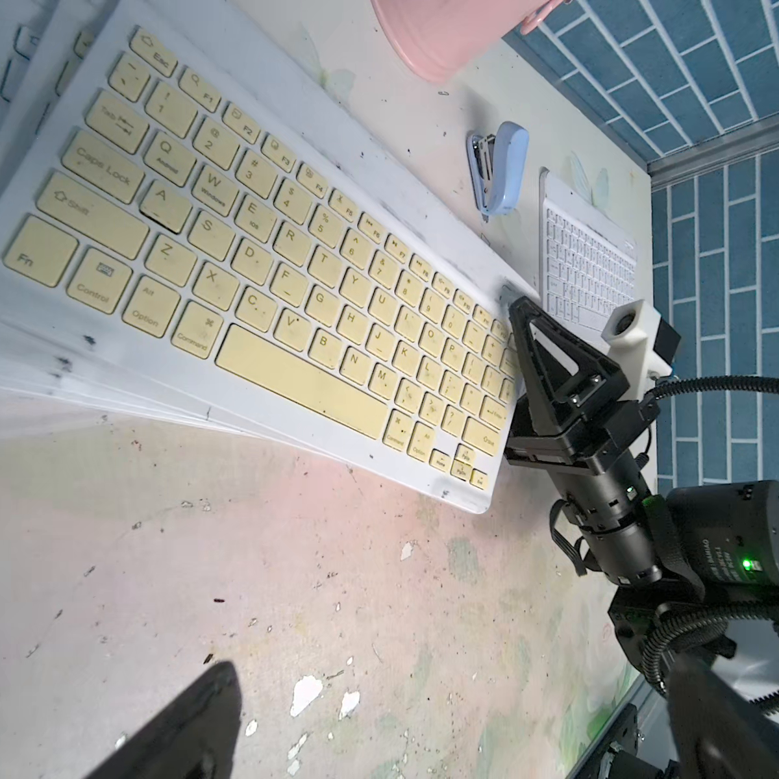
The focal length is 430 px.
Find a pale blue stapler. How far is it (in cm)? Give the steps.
Position in the image: (496, 152)
Opposite edges: (471, 175), (523, 167)
Apparent size = √((523 − 471)² + (175 − 167)²) = 53 px
Real size ≈ 4.3 cm
Distance from the camera = focal length × real size ÷ apparent size = 430 × 4.3 ÷ 53 = 34.9 cm
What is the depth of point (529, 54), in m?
0.440
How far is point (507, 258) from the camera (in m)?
0.393
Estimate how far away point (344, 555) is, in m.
0.271
